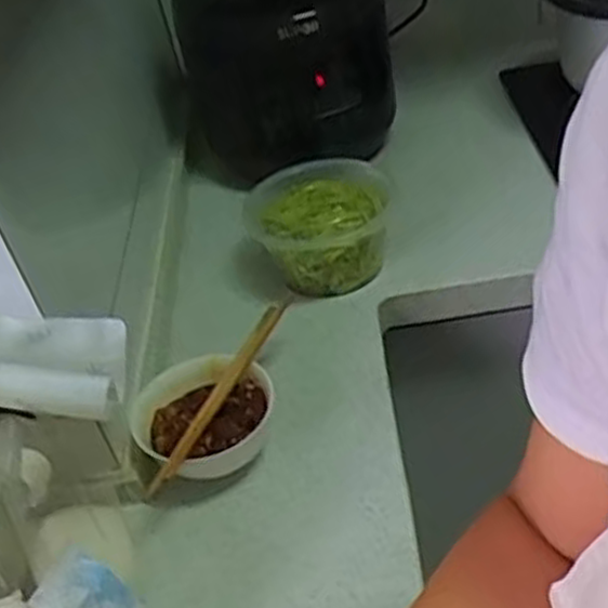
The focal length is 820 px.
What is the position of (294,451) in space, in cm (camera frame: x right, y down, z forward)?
(-0.8, 13.5, 74.9)

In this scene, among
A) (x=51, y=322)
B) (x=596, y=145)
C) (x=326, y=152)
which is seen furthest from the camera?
(x=326, y=152)

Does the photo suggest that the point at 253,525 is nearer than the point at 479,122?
Yes

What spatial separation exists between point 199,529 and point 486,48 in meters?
0.88

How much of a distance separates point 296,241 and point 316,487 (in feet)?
0.94

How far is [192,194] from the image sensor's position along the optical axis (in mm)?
1140

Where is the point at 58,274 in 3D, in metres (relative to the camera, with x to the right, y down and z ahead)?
(-0.336, -0.040, 1.159)

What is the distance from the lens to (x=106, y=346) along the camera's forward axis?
2.102 ft

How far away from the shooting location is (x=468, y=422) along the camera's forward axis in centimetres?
106.7

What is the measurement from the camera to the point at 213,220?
1.15m

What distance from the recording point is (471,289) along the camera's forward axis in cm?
91.9

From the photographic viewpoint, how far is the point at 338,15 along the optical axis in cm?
101.7

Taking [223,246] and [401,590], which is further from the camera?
[223,246]

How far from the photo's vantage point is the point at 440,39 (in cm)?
119.8

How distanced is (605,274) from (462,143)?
1.02 m

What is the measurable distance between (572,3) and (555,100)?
225 millimetres

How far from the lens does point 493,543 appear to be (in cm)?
37.2

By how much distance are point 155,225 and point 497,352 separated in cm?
48.3

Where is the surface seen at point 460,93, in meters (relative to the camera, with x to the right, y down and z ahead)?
(0.235, -0.316, 1.230)

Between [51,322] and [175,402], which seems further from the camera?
[175,402]

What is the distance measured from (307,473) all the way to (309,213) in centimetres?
31.8

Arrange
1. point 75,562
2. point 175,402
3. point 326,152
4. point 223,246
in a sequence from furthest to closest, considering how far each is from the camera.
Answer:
point 223,246 → point 326,152 → point 175,402 → point 75,562

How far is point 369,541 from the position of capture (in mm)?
661
